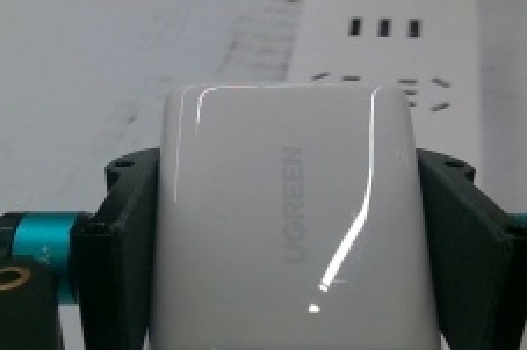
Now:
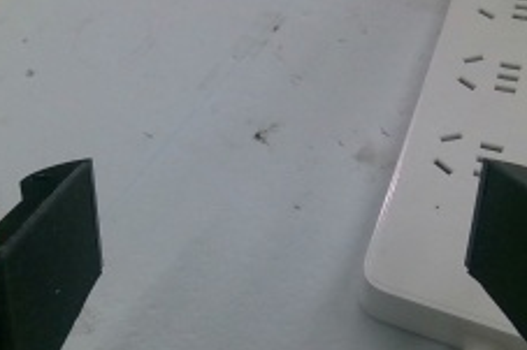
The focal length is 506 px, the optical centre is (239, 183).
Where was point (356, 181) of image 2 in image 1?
hidden
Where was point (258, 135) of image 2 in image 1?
hidden
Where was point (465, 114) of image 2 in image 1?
hidden
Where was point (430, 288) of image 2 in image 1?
out of view
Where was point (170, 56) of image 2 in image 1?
[29, 162]
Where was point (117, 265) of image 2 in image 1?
out of view
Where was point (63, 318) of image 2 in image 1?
on the gripper
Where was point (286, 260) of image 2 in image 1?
out of view
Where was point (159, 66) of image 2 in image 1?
[18, 173]
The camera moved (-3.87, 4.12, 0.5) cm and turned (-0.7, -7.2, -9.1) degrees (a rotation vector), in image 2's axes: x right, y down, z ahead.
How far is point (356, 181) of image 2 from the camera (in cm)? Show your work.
In image 1: hidden, so can't triangulate
Depth by eye ≈ 22.1 cm
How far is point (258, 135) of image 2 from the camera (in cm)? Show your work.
In image 1: hidden, so can't triangulate
Depth by eye ≈ 24.6 cm
